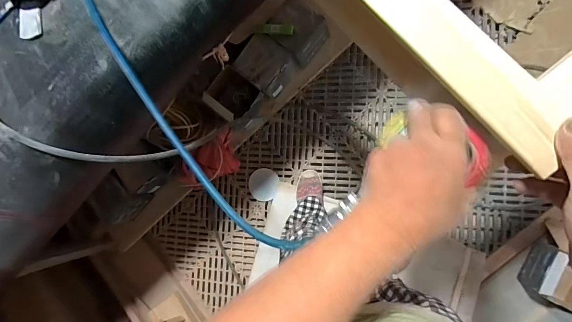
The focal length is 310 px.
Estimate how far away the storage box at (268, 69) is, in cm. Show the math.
Opposite edges: (246, 44), (292, 79)
Actual span ≈ 17.2 cm
Span in pixels = √((292 - 246)² + (79 - 44)²) = 58 px
Depth = focal length × actual span / span in pixels = 310 × 17.2 / 58 = 91.9 cm
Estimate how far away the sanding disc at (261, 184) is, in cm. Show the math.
Opposite edges: (263, 168), (263, 201)
Actual span ≈ 12.4 cm
Span in pixels = 201 - 168 = 33 px
Depth = focal length × actual span / span in pixels = 310 × 12.4 / 33 = 116.5 cm
